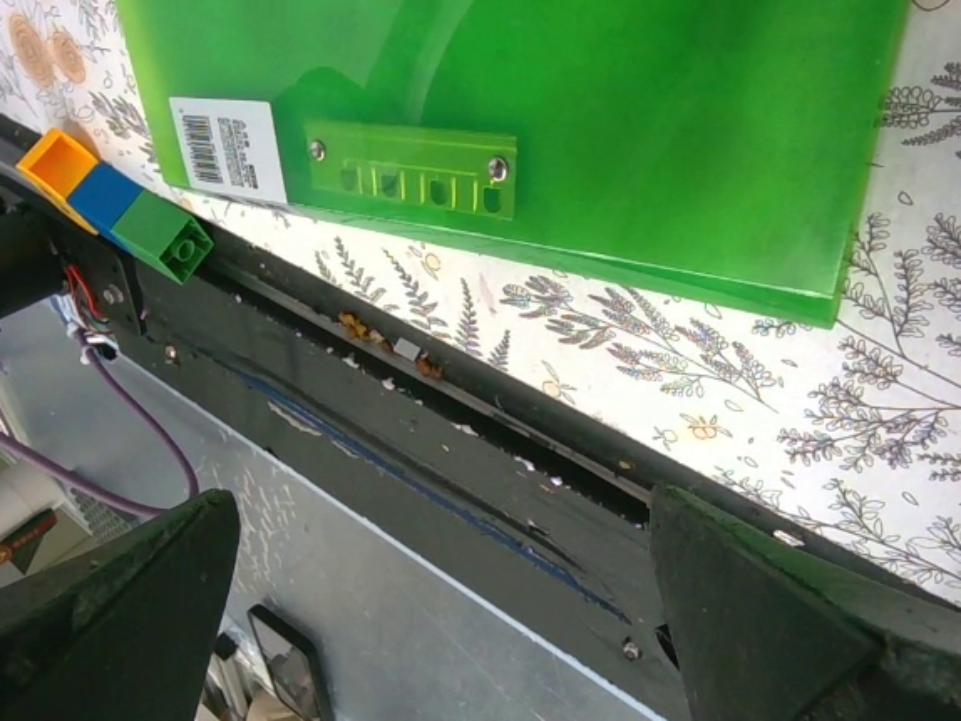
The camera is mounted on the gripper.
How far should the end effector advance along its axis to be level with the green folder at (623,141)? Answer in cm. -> Roughly 12.5 centimetres ahead of the tips.
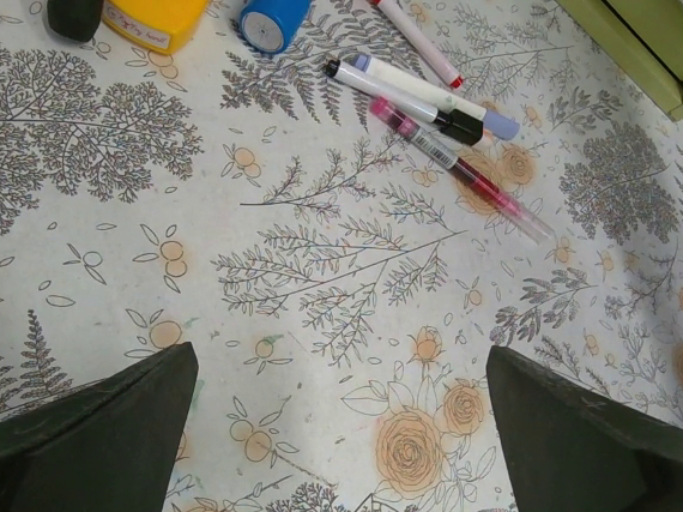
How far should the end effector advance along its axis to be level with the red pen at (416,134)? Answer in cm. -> Roughly 18.1 centimetres ahead of the tips.
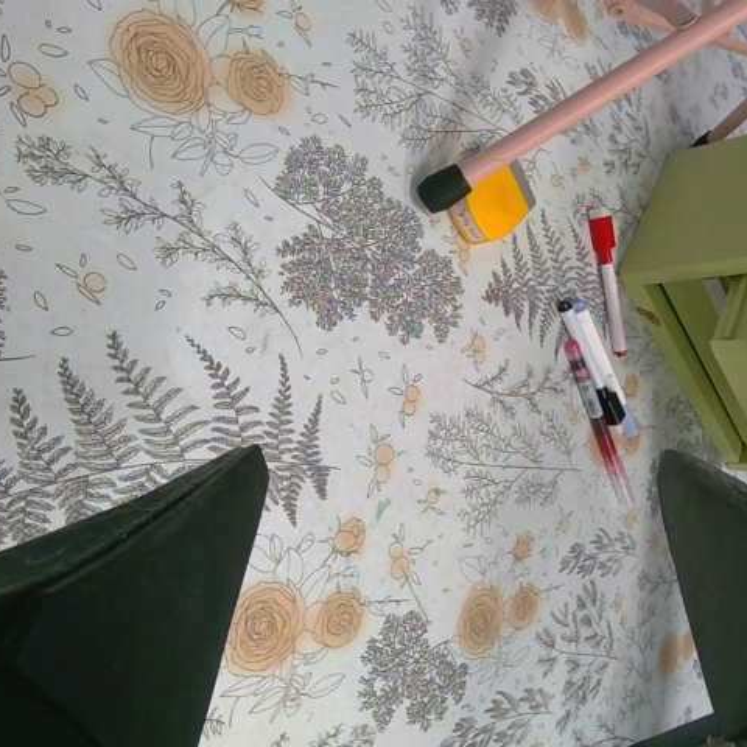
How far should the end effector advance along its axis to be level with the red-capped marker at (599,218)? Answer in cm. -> Roughly 31.8 centimetres ahead of the tips.
